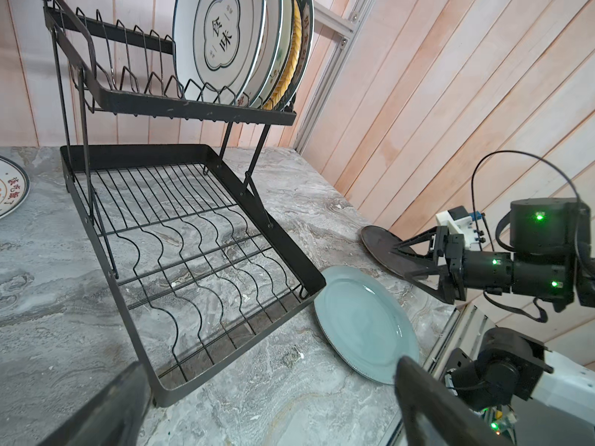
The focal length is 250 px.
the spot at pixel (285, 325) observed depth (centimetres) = 41.5
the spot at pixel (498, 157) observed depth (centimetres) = 66.6
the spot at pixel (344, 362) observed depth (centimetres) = 42.1
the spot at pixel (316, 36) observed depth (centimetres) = 76.6
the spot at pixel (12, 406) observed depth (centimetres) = 20.9
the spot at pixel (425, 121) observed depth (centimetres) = 74.7
